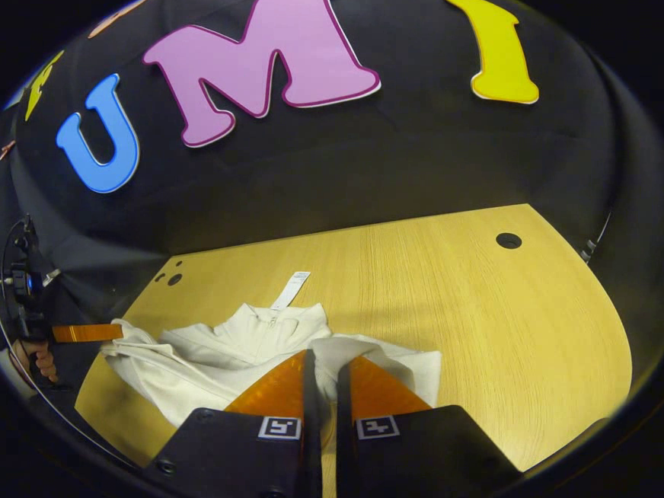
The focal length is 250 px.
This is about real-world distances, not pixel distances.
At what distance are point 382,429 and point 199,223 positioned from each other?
2.114 feet

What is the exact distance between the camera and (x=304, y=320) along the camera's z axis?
38.2cm

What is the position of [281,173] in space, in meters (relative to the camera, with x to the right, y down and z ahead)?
(-0.102, -0.173, 0.470)

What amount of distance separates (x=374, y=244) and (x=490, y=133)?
382 millimetres

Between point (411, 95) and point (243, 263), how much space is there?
1.900ft

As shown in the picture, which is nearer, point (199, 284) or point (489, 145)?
point (489, 145)

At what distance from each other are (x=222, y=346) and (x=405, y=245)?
1.384 ft

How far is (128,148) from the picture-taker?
0.326m

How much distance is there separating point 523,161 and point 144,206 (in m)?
0.956

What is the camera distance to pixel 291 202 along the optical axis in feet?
1.747

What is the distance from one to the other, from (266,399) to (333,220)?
0.521 metres

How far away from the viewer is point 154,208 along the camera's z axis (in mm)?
508

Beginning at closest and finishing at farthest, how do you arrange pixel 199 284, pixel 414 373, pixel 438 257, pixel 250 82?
pixel 414 373, pixel 250 82, pixel 438 257, pixel 199 284

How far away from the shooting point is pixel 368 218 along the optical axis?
0.578 meters

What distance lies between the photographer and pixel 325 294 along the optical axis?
1.452 feet

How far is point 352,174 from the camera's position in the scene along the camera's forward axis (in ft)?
1.566

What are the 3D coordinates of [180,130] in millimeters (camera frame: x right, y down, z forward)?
(-282, -253, 344)

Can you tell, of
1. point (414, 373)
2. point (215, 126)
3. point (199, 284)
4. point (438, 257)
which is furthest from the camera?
point (199, 284)

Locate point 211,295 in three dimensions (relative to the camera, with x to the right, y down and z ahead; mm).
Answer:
(-286, 125, 523)

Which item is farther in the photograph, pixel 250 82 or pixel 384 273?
pixel 384 273

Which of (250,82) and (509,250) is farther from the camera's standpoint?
(509,250)

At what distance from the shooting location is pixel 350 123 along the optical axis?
0.385 metres

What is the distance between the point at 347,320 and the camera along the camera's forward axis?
379 millimetres
